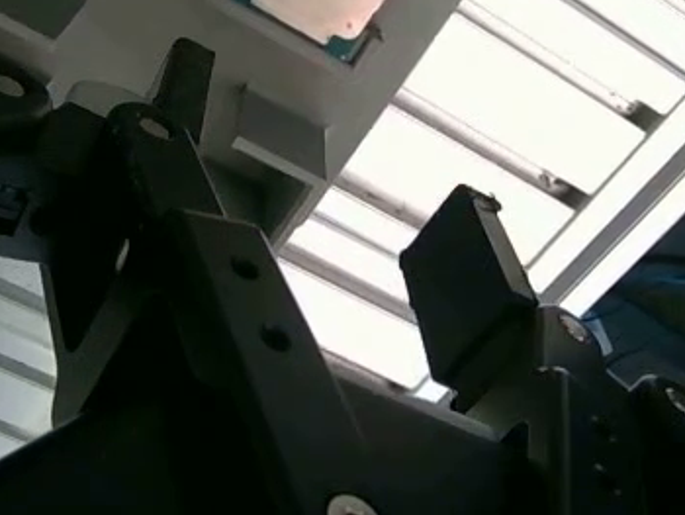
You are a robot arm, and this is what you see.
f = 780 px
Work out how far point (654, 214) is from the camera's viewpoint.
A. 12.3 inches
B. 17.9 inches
A
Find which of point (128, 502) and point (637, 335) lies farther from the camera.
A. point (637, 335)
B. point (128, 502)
A
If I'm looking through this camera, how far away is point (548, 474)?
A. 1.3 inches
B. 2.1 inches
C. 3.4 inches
C
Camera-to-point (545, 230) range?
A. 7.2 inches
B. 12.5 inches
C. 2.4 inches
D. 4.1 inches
B
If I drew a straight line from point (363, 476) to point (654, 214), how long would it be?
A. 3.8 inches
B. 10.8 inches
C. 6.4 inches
B
